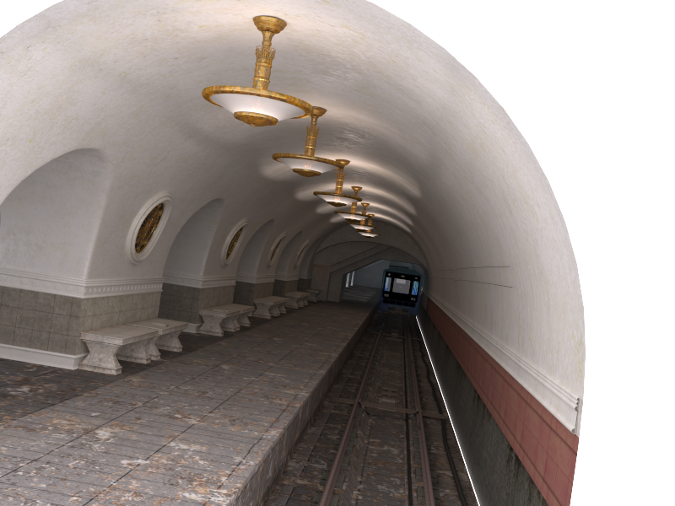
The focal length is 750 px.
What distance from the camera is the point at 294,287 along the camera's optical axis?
101 feet

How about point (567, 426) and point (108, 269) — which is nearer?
point (567, 426)

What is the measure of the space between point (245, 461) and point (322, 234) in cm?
2548

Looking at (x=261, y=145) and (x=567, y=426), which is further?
(x=261, y=145)

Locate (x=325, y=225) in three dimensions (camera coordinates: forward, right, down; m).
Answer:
(29.93, -0.49, -1.10)

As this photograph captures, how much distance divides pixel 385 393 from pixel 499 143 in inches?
445

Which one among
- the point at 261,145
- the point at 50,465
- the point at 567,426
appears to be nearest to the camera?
the point at 567,426

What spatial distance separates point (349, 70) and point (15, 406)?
16.1 feet

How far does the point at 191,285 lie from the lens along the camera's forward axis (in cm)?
1607

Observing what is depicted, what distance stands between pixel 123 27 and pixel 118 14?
27 centimetres

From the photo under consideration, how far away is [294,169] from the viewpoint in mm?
10239

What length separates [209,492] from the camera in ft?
19.4

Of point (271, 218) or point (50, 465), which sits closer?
point (50, 465)

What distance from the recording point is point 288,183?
57.2ft

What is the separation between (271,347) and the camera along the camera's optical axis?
15.5 meters

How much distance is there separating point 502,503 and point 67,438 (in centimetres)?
478

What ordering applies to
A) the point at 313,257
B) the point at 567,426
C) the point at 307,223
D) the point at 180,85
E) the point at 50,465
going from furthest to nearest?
1. the point at 313,257
2. the point at 307,223
3. the point at 180,85
4. the point at 50,465
5. the point at 567,426

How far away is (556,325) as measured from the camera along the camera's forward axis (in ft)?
20.5

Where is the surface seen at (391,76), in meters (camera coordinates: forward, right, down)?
(7.27, 0.52, -1.71)

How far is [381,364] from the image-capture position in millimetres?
24221

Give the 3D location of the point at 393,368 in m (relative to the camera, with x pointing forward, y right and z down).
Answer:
(23.61, 1.77, 3.66)

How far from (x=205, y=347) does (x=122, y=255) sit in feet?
11.1

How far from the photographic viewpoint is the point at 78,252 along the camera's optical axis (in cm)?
1010
